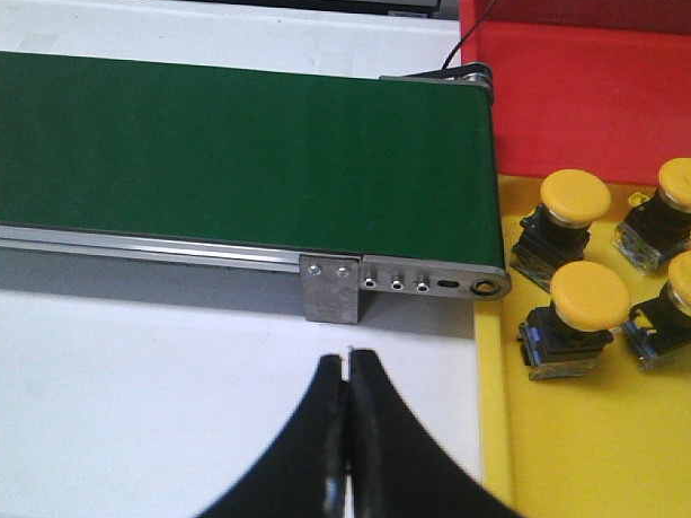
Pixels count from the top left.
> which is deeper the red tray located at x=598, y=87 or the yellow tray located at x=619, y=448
the red tray
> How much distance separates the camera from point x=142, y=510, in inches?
11.5 in
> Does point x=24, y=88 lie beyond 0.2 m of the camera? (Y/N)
Y
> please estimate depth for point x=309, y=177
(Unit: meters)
0.328 m
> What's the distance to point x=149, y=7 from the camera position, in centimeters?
55.9 cm
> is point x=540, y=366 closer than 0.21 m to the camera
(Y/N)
N
